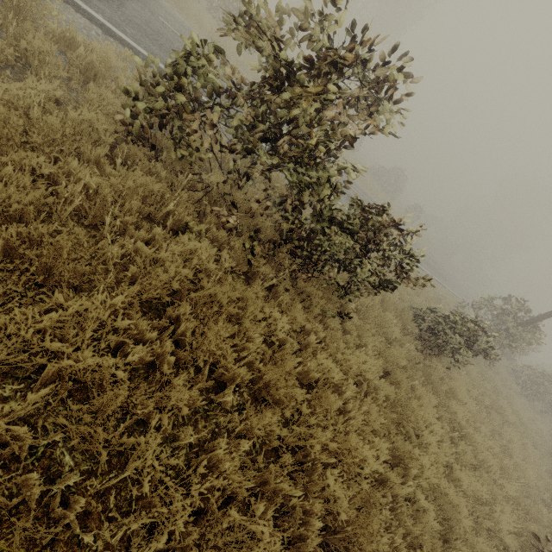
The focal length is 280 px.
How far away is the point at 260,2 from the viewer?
3531 millimetres

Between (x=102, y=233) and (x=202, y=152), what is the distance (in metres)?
2.91

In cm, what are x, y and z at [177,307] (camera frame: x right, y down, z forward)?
(-117, 37, 327)

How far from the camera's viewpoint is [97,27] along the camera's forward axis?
5.95m

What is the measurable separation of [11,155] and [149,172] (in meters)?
1.87

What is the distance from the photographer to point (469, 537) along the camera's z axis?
436 centimetres

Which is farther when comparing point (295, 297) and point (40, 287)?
point (295, 297)

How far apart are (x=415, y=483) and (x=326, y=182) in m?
4.82

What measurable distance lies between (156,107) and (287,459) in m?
4.61

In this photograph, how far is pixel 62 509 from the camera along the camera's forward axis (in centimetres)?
191

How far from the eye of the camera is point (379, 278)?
195 inches

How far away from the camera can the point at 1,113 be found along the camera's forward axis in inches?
99.7

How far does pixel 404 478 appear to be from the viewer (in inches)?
172

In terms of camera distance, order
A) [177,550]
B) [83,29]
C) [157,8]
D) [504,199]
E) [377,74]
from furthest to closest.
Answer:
[504,199] > [157,8] > [83,29] > [377,74] > [177,550]

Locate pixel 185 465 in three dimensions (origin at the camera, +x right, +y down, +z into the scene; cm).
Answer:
(-84, 177, 258)

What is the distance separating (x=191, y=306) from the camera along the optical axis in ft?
11.5

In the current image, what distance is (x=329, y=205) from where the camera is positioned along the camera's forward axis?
12.9ft

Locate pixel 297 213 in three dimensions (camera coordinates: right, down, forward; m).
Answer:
(0.35, -1.00, 4.39)

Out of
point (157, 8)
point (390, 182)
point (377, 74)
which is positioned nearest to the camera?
point (377, 74)

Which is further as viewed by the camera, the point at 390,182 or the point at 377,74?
the point at 390,182

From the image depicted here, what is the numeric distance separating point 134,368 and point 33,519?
118cm

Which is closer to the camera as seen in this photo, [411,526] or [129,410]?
[129,410]
